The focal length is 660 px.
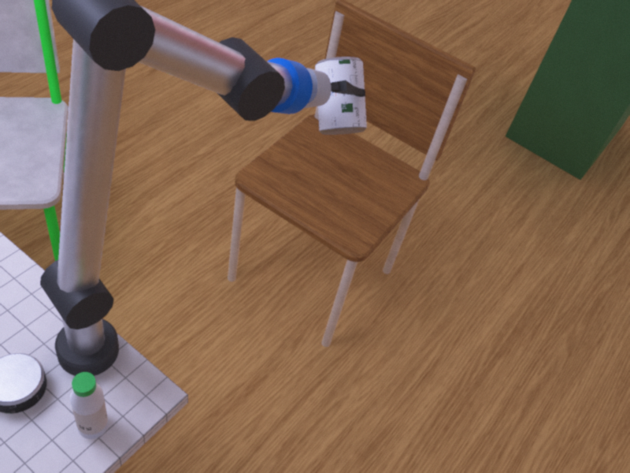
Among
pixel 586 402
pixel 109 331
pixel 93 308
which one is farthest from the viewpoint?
pixel 586 402

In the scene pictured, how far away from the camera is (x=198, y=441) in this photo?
5.950ft

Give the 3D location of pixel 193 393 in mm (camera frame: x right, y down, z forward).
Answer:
(-348, 450, 1902)

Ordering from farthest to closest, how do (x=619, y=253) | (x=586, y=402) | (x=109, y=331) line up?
(x=619, y=253), (x=586, y=402), (x=109, y=331)

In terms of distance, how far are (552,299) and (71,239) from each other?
1910 mm

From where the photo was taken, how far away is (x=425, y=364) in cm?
208.8

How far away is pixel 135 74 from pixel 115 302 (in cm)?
115.1

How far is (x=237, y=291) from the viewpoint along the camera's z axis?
2.155 meters

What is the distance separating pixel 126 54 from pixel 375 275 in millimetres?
1704

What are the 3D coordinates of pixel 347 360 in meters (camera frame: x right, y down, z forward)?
(0.101, 0.383, 2.053)

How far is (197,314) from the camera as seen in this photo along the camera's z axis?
6.804ft

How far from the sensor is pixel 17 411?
965 millimetres

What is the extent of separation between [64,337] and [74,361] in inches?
1.85

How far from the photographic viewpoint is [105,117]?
0.714 meters

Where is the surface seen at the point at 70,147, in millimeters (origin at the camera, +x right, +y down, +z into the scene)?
(-273, -99, 742)

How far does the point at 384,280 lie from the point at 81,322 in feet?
4.836

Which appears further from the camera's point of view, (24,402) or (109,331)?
(109,331)

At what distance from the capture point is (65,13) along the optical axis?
64.3 cm

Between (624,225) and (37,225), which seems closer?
(37,225)

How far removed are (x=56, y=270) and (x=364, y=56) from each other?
118.0cm

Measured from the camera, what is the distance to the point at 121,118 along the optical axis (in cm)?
259.7

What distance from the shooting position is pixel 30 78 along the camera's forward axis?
2665 mm
